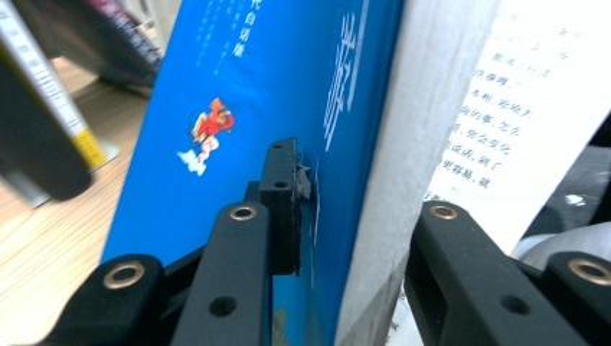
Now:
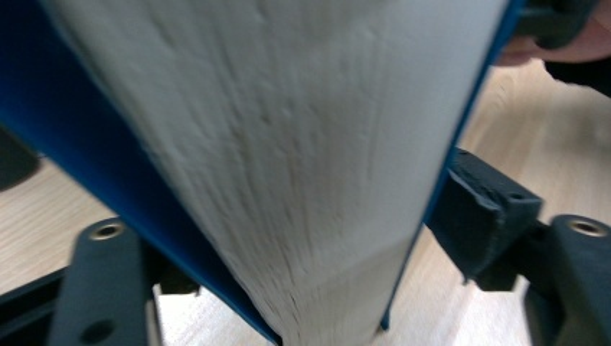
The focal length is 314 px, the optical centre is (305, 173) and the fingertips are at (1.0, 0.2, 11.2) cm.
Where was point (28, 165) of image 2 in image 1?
[84, 180]
